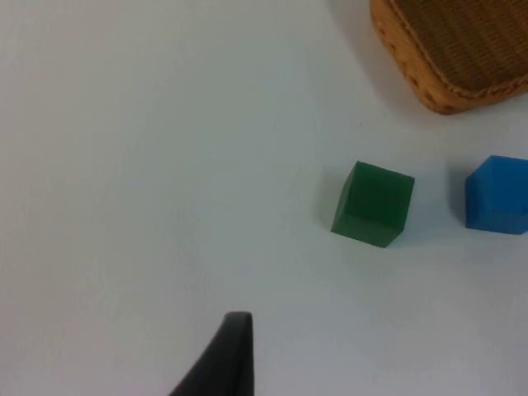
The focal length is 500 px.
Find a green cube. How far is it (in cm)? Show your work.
Position in the image: (374, 204)
Opposite edges: (363, 242), (384, 169)
Apparent size = √((384 − 363)² + (242 − 169)²) = 76 px
True size ≈ 6.5 cm
Distance from the camera = focal length × true size ÷ apparent size = 500 × 6.5 ÷ 76 = 42.8 cm
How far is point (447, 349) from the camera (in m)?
0.411
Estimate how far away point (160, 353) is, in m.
0.390
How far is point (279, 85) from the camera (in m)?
0.495
